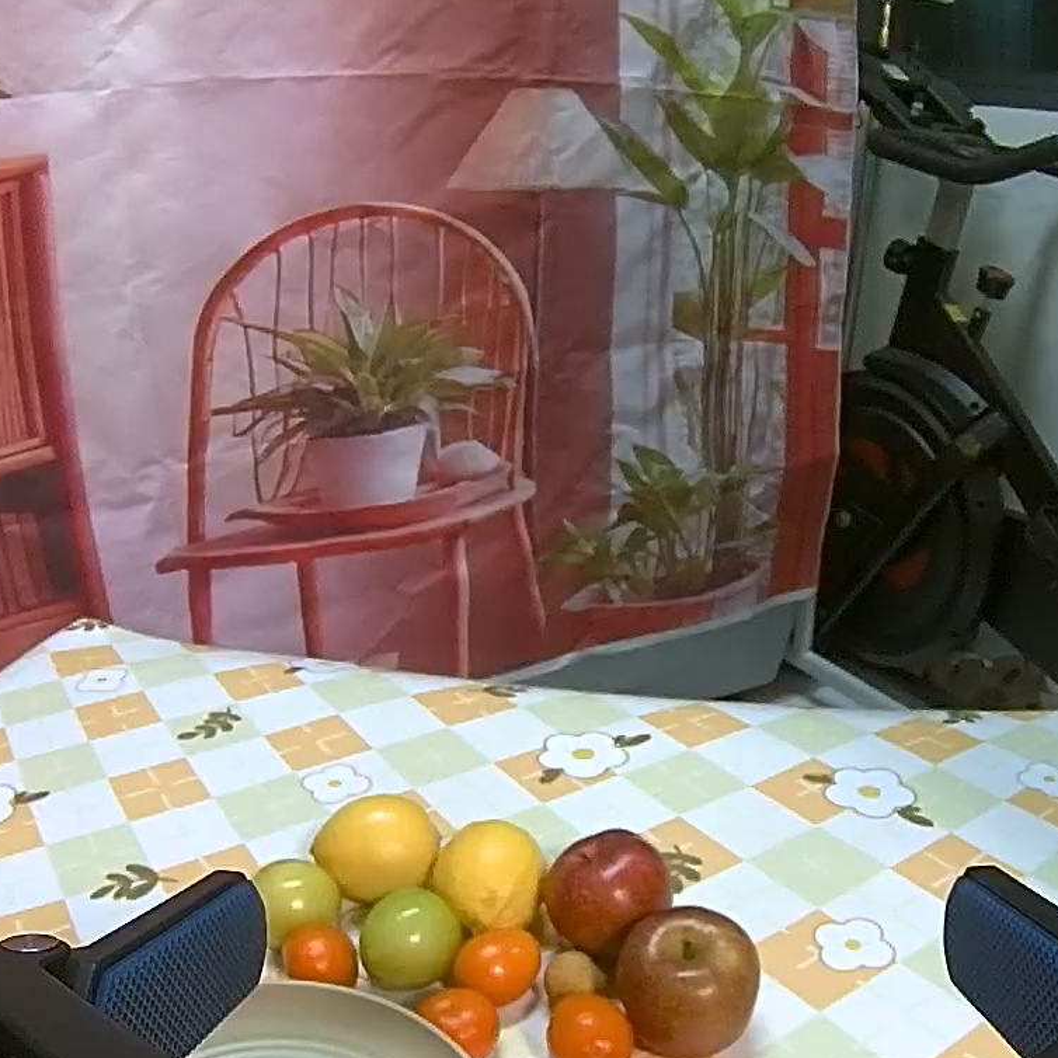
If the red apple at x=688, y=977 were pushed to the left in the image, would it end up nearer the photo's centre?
Yes.
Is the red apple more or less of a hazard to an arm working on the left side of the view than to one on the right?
Less.
